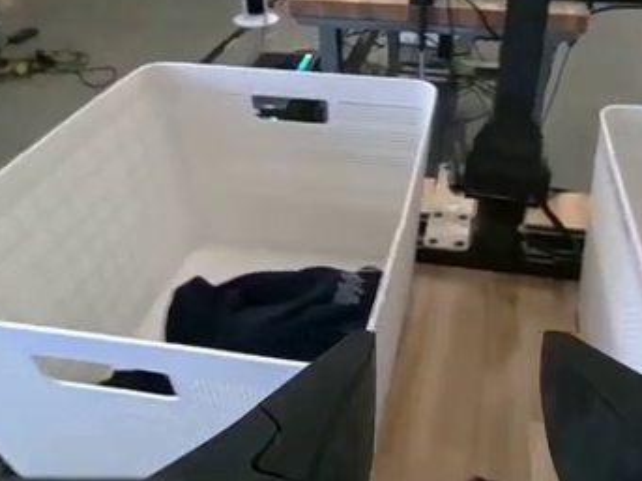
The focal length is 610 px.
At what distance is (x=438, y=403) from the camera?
0.54 metres

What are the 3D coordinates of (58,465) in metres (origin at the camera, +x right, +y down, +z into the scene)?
(-0.180, 0.157, 0.446)

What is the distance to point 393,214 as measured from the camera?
655mm

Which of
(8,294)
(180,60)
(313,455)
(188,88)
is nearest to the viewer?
(313,455)

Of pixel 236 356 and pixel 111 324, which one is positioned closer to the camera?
pixel 236 356

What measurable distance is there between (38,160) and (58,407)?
0.685 feet

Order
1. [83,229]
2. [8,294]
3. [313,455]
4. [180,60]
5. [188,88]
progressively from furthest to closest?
[180,60] > [188,88] > [83,229] > [8,294] > [313,455]

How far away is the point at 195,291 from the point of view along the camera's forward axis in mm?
519

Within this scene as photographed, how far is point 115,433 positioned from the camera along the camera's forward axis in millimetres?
395

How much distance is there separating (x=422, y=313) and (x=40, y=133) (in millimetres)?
2778

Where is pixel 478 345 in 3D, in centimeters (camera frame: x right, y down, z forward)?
(15.7, 10.4, 58.7)

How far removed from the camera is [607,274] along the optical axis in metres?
0.45

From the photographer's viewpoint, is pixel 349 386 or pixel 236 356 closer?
pixel 349 386

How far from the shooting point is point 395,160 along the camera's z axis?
2.028 feet

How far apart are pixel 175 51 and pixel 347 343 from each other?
376.1cm

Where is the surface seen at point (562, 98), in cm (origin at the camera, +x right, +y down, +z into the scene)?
(122.1, -72.2, 294.1)

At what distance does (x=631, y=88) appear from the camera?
298.5 cm

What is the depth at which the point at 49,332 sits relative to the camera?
33.5 centimetres

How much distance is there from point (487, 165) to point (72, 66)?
340.8cm

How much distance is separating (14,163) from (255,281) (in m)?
0.20

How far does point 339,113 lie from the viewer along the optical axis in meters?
0.61

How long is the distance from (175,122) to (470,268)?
0.36 metres

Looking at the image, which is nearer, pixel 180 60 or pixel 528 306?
pixel 528 306
